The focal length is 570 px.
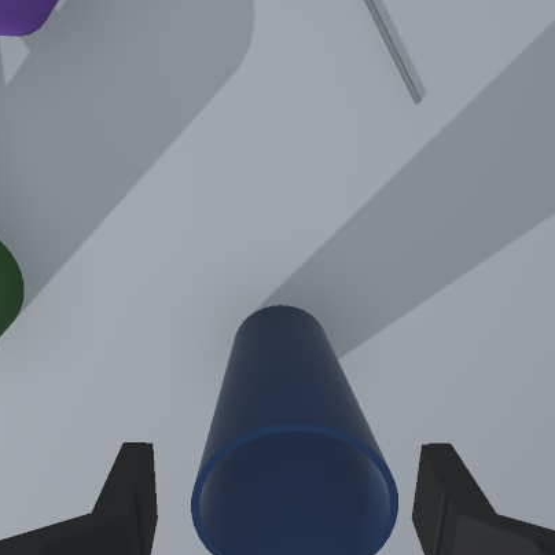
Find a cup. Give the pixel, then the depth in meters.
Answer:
[290, 478], 0.252 meters

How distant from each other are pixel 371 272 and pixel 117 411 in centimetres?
15.9

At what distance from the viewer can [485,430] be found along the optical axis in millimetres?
327

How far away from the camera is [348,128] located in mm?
260

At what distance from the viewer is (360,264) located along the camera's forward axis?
0.938 ft

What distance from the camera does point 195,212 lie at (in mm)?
272

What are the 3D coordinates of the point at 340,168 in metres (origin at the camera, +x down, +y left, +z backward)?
(-0.052, -0.029, -0.267)

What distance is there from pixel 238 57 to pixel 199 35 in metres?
0.019

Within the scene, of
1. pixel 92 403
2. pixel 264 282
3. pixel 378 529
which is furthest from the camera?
pixel 92 403

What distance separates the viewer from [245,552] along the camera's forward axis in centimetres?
21.4

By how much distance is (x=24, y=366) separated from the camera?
30.1 cm

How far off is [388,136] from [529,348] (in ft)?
0.455

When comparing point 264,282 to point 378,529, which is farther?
point 264,282

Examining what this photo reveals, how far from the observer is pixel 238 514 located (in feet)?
0.740

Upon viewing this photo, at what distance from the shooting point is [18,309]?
0.930 feet

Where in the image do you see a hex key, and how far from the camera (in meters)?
[367,0], 0.238 meters

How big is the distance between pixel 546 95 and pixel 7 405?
0.315 meters

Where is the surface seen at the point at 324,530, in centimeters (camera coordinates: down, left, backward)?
(9.9, -1.8, -22.6)

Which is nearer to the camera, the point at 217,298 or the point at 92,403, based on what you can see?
the point at 217,298
